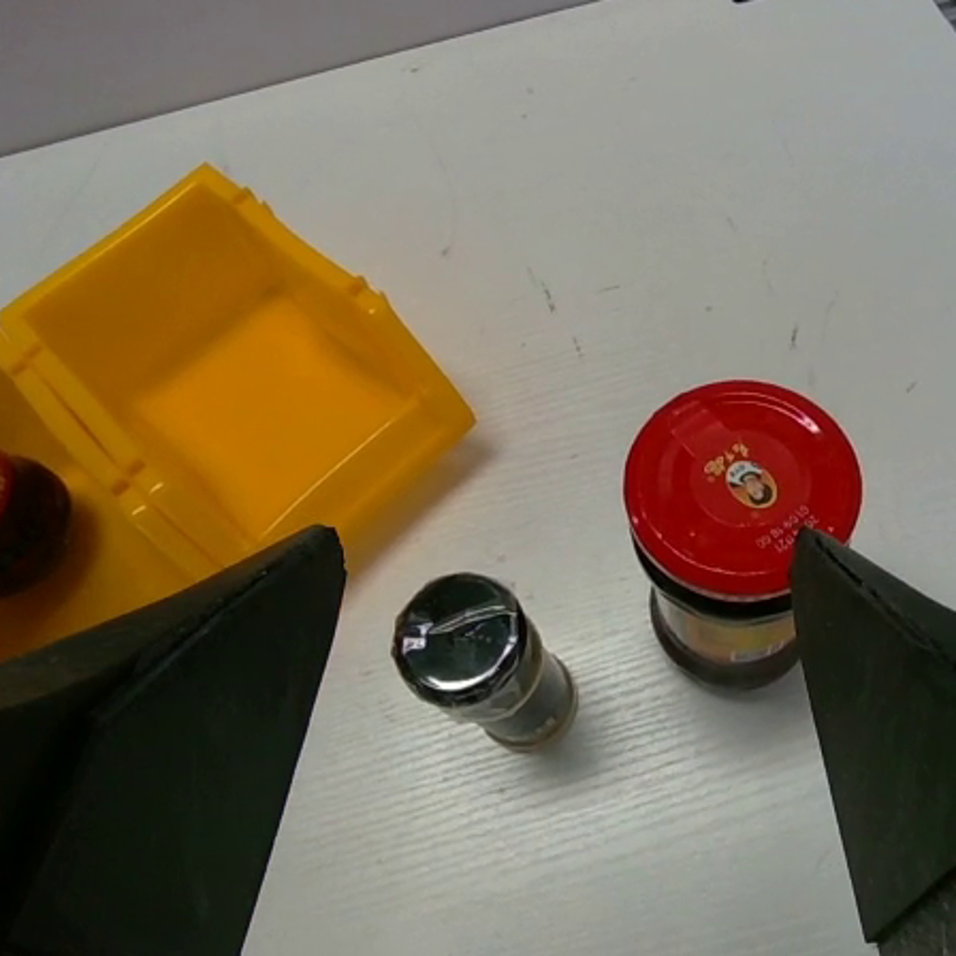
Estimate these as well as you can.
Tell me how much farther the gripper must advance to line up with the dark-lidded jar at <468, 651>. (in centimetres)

Something like 3 cm.

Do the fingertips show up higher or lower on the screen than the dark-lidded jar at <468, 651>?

In the picture, the fingertips appear higher than the dark-lidded jar at <468, 651>.

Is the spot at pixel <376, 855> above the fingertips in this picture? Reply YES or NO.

NO.

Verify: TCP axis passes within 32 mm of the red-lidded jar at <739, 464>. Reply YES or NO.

NO

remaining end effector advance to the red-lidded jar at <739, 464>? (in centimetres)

I'd say 6 cm.

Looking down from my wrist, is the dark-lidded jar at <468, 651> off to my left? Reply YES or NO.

YES

